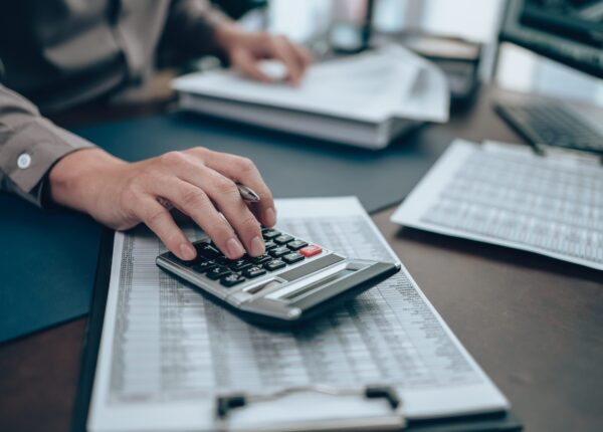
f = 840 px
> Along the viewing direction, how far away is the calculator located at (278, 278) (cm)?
56.8 centimetres
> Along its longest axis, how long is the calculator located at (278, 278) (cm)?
16.0 centimetres
